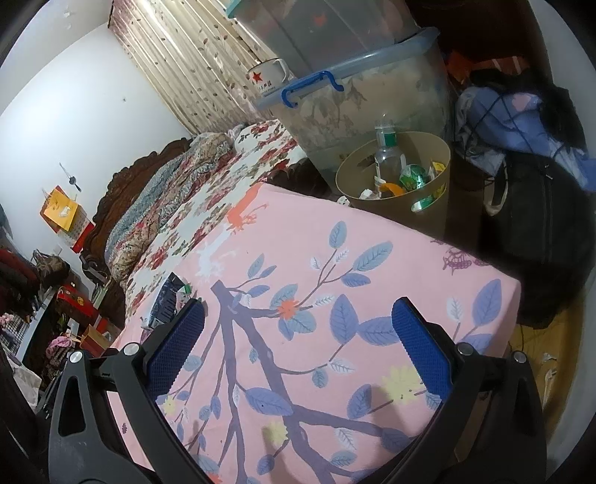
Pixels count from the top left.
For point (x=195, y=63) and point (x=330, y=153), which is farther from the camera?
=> point (x=195, y=63)
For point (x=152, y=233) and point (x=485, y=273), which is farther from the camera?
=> point (x=152, y=233)
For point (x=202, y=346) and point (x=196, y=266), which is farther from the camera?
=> point (x=196, y=266)
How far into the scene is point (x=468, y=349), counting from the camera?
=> approximately 6.1 cm
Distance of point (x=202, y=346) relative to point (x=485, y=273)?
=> approximately 34.6 cm
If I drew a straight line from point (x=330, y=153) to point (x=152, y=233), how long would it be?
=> approximately 127.0 cm
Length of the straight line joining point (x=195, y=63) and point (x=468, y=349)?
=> approximately 202.6 cm
